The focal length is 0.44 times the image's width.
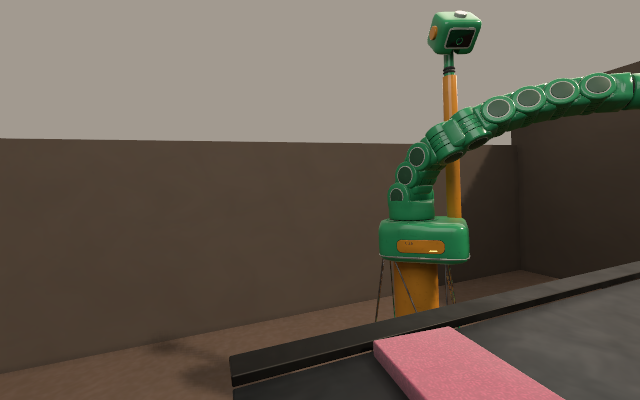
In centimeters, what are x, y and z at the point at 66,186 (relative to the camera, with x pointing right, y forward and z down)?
(-159.7, 185.9, -8.5)

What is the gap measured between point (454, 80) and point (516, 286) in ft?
8.229

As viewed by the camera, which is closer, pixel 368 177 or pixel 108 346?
pixel 108 346

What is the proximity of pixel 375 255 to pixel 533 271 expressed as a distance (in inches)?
75.20

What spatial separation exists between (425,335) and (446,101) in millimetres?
1034

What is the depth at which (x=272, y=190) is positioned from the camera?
7.615ft

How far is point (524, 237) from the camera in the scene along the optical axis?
3.266 meters

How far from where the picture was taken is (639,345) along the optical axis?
0.324 metres

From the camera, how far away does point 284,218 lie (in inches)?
92.81

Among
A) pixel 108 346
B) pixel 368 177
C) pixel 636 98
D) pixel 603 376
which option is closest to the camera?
pixel 603 376

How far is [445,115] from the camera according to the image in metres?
1.145

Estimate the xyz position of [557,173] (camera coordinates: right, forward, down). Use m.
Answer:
(2.352, 2.923, -0.262)

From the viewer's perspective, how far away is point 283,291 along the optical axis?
2.361 metres

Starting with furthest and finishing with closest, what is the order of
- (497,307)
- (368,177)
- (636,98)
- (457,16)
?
(368,177) > (457,16) > (636,98) > (497,307)

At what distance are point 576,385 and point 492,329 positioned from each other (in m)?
0.110

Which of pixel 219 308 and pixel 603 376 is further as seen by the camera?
pixel 219 308

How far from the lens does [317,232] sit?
2.458 meters

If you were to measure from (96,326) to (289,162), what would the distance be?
171.2 centimetres

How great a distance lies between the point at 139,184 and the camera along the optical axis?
2.000m

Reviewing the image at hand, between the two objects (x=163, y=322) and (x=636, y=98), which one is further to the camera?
(x=163, y=322)

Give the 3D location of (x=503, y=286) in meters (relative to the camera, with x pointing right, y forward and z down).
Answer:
(1.755, 2.822, 0.827)

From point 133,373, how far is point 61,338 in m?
0.591

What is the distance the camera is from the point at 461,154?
967mm
